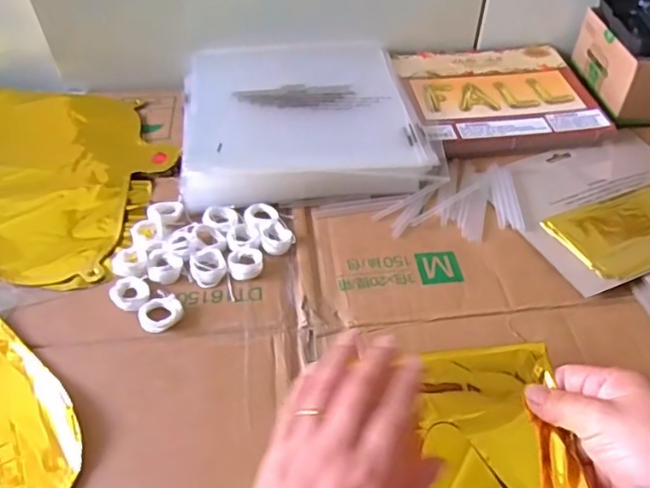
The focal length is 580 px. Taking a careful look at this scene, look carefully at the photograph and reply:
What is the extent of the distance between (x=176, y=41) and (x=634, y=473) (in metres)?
0.671

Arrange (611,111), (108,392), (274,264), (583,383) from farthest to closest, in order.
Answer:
1. (611,111)
2. (274,264)
3. (108,392)
4. (583,383)

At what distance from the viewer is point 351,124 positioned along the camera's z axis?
54.7 centimetres

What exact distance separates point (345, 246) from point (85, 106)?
340 millimetres

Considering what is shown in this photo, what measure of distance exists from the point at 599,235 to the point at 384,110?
0.747 ft

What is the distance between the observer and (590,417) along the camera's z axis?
310 mm

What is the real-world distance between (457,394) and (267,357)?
0.131 metres

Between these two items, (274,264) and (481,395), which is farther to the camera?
(274,264)

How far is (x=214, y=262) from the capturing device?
1.500ft

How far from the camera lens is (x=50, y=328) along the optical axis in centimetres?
42.4

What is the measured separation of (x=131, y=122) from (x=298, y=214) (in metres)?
0.219

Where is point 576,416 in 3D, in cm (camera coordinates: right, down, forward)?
(14.2, 9.7, 32.0)

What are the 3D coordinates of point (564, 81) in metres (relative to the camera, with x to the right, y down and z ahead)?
(0.259, -0.175, 0.614)

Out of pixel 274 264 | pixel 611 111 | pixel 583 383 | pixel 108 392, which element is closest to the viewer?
pixel 583 383

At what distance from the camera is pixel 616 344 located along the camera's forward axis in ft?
1.351

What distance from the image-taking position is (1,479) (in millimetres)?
352

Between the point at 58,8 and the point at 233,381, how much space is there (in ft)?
1.496

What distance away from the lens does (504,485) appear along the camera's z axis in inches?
12.92

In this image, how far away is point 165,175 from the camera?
1.775 feet

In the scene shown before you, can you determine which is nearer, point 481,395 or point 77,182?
point 481,395

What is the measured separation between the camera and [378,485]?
0.884 feet

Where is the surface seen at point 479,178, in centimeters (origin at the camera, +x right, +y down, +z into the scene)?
(14.2, -6.0, 52.6)
